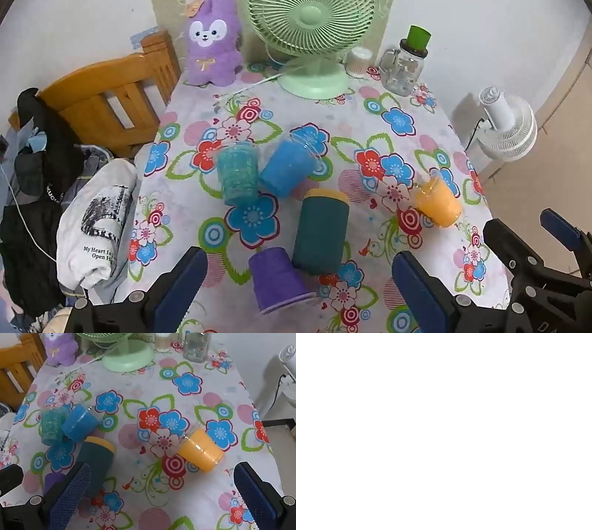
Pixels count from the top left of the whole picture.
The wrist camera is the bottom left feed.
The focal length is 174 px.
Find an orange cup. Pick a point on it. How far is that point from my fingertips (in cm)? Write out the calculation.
Where the fingertips would meet: at (163, 461), depth ~ 12.9 cm
Orange cup: at (200, 451), depth ~ 29.6 cm
Forward = object depth - fingertip depth = 29.6 - 12.9 = 16.7 cm
Right of the fingertips ~ 6.6 cm
Down from the fingertips ~ 3.1 cm
Total distance = sqrt(forward**2 + right**2 + down**2) = sqrt(16.7**2 + 6.6**2 + 3.1**2) = 18.2 cm
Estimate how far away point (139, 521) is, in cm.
27.0
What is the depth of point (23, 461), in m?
0.322
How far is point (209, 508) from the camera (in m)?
0.283
